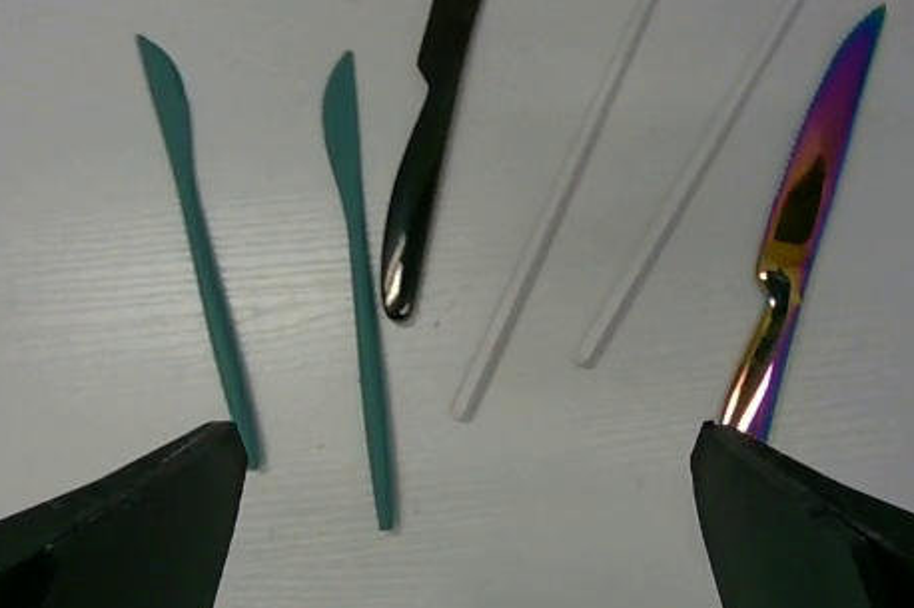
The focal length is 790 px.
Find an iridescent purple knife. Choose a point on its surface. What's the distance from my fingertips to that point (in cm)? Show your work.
Where the fingertips would meet: at (462, 441), depth ≈ 14.9 cm
Iridescent purple knife: at (799, 214), depth ≈ 28.3 cm
Ahead = object depth - fingertip depth = 28.3 - 14.9 = 13.4 cm
Right of the fingertips ≈ 12.2 cm
Down from the fingertips ≈ -6.3 cm
Total distance = sqrt(ahead^2 + right^2 + down^2) = sqrt(13.4^2 + 12.2^2 + (-6.3)^2) = 19.2 cm
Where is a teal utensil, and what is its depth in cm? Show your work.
Position in the image: (342, 140)
Edge pixels: (336, 65), (382, 530)
Span in the image = sqrt((382 - 336)^2 + (530 - 65)^2) = 467 px
Actual span ≈ 18.2 cm
Depth = focal length * actual span / span in the image = 790 * 18.2 / 467 = 30.8 cm
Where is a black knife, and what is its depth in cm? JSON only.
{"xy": [457, 0], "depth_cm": 31.1}
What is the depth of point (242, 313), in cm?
30.3
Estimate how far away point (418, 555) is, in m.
0.281
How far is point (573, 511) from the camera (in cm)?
27.8
